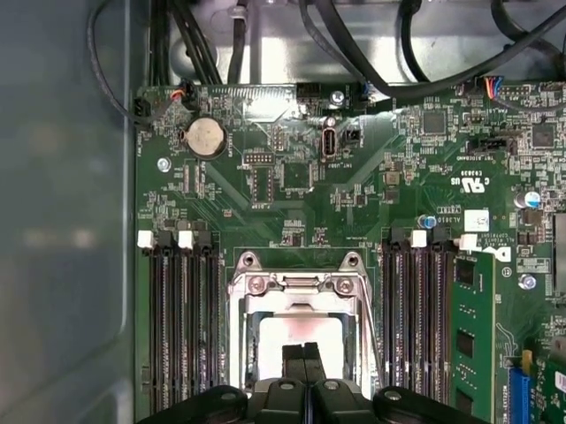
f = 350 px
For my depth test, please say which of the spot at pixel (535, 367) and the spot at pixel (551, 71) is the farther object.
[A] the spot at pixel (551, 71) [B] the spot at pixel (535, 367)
A
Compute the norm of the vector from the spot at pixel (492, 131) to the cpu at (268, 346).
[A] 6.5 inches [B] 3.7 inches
A
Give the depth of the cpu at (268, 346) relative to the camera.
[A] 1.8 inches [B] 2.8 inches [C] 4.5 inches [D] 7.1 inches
D
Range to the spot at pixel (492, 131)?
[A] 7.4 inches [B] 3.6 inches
A
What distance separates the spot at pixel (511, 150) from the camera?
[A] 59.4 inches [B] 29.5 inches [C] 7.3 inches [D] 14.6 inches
C
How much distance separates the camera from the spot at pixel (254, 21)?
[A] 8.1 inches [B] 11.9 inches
A
